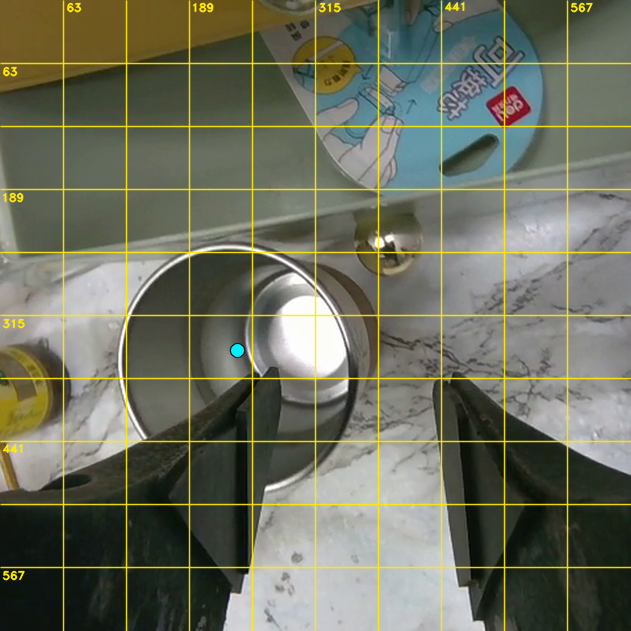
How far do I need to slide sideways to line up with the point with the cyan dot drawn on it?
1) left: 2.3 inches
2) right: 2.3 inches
1
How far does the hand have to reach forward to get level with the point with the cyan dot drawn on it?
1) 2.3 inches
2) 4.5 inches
1
